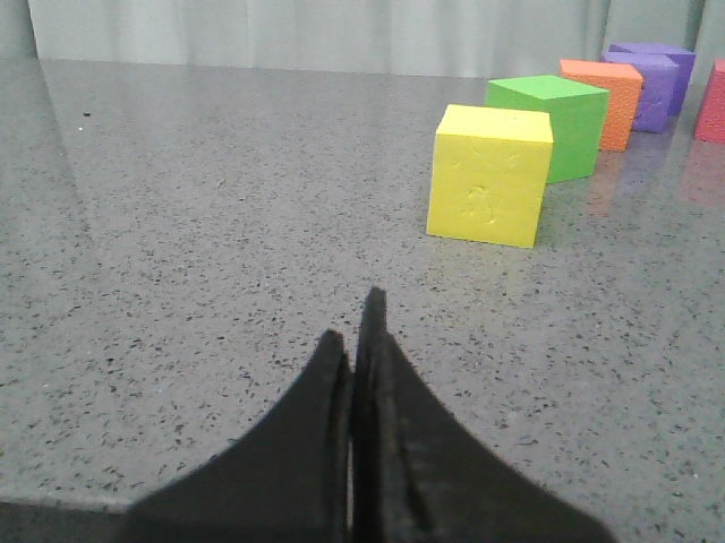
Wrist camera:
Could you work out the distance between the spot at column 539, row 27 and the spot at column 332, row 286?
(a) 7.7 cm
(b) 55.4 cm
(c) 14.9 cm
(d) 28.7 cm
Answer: (b)
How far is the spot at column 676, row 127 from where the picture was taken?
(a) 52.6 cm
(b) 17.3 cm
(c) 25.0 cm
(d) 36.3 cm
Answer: (a)
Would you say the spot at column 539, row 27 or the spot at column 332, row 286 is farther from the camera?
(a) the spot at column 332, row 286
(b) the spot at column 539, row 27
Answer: (b)
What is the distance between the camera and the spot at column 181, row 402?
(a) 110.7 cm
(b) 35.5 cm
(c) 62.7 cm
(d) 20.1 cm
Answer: (d)
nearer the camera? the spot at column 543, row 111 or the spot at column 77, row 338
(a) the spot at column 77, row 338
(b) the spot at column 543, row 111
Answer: (a)
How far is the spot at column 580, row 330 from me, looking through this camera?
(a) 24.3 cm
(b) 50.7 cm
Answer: (a)
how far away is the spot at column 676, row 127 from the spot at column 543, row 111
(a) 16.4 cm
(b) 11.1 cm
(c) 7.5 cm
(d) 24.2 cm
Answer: (d)
